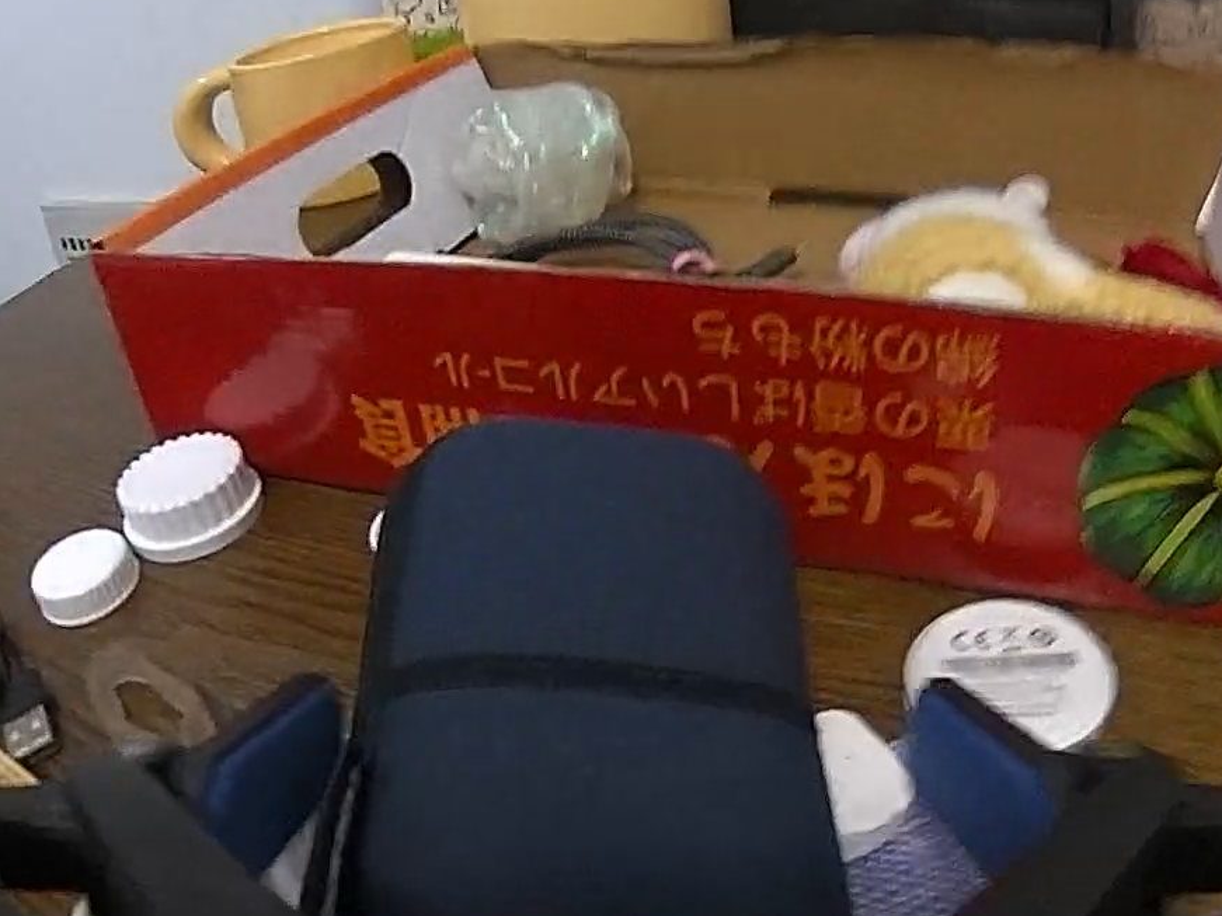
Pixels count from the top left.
Prompt: Compared with the red cardboard box at (768, 399), is the green wrapped ball on the right or the left in the picture?
Response: Left.

Prompt: Is the red cardboard box at (768, 399) found to the left or right of the white round disc in this wrist-cam image?
Response: Left.

Prompt: Which side of the white round disc is the dark blue case at (592, 637) on in the image, left or right?
Response: Left.

